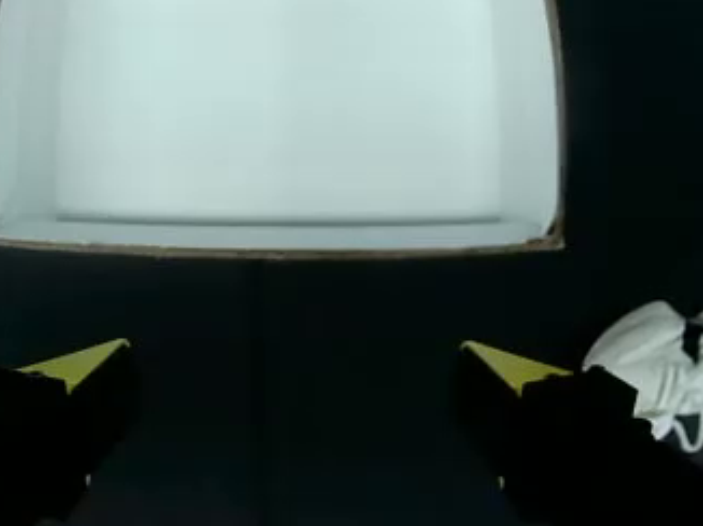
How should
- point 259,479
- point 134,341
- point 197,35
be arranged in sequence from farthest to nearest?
1. point 259,479
2. point 134,341
3. point 197,35

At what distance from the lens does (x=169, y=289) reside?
1.138ft

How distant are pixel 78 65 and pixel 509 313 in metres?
0.426

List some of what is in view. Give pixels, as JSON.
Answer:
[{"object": "sneaker", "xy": [673, 361]}]

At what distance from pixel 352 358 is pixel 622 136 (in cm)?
32.0

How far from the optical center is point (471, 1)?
32.8 cm

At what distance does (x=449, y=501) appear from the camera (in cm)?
41.9

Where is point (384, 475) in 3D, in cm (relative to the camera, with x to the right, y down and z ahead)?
(3.6, 20.4, 40.2)

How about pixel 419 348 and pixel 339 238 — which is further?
pixel 419 348

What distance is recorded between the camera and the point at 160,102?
1.038 ft

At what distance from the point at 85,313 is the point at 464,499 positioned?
40.5 centimetres

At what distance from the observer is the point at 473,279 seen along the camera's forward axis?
1.225ft

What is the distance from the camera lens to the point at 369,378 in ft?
1.246

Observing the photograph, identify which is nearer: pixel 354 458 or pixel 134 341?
pixel 134 341

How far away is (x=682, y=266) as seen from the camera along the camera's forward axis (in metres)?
0.404

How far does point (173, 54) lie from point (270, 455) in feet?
1.163

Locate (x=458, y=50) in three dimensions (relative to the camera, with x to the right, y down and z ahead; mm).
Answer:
(91, -168, 335)

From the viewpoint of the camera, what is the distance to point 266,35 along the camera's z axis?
316mm
